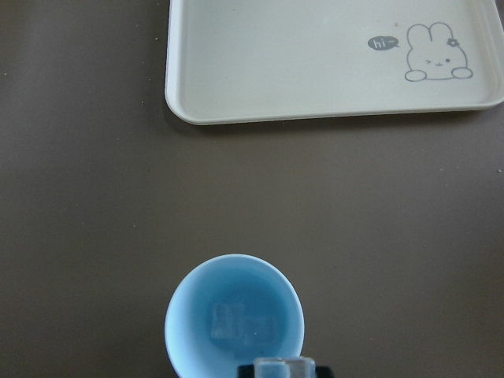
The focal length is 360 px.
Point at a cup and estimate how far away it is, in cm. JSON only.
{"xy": [235, 311], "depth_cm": 27.1}
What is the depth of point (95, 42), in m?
0.366
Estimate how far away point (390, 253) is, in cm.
28.5
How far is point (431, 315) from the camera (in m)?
0.270
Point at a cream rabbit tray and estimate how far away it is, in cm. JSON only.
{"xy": [260, 59], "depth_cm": 34.7}
